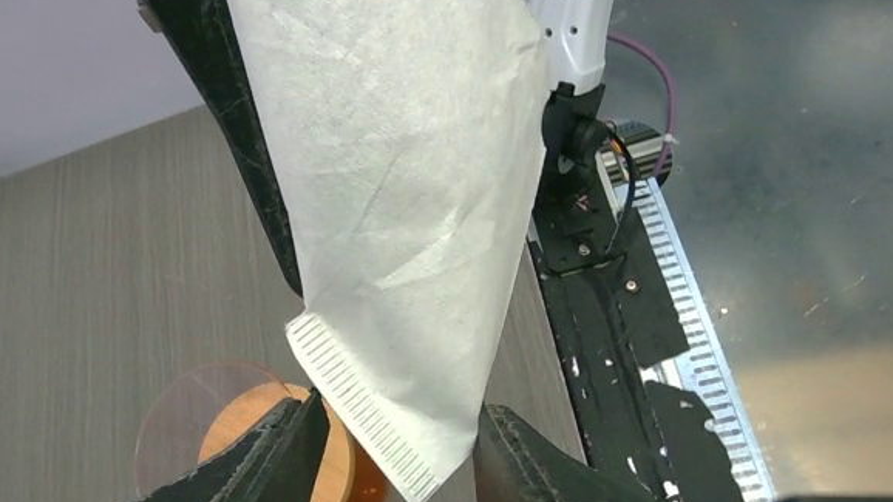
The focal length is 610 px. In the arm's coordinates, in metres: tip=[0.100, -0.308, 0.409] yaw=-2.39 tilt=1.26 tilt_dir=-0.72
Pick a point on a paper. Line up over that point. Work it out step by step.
Paper: at (399, 78)
Where the gripper would land: (395, 414)
Offset right in the image ≈ 0.020 m
Offset up in the image ≈ 0.047 m
Image right, in the arm's axes = (cos(yaw), sin(yaw)) = (cos(-2.39), sin(-2.39)) = (-0.731, -0.683)
Image up, in the arm's axes = (-sin(yaw), cos(yaw)) = (0.683, -0.731)
Move = offset right × image right + offset up × image up = 0.020 × (-0.731, -0.683) + 0.047 × (0.683, -0.731) = (0.017, -0.048) m
Goal = tip + move = (0.100, -0.308) + (0.017, -0.048) = (0.117, -0.356) m
Length of the move = √(0.017² + (-0.048)²) = 0.051 m
Lined up already (within 0.02 m)? 0.051 ≥ 0.02, so no
